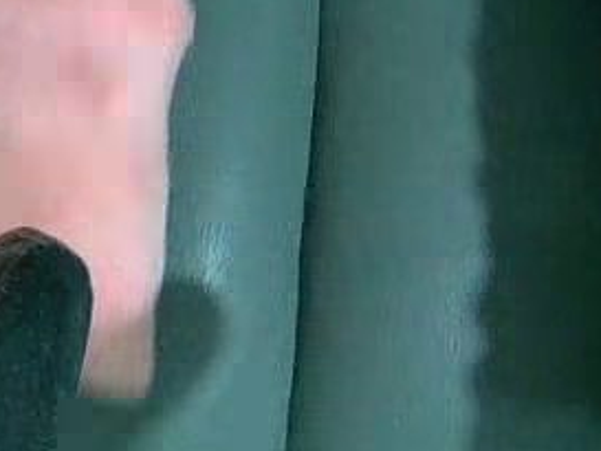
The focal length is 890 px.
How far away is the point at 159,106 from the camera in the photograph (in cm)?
16.6

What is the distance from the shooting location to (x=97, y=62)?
14.9cm

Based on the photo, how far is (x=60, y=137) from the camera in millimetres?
141

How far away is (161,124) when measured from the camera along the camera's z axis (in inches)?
6.53

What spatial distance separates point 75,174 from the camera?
0.470 feet

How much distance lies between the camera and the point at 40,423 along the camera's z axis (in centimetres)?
8.7

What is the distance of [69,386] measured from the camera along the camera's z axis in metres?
0.099

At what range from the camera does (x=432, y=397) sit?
196mm

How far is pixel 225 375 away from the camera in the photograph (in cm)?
18.1
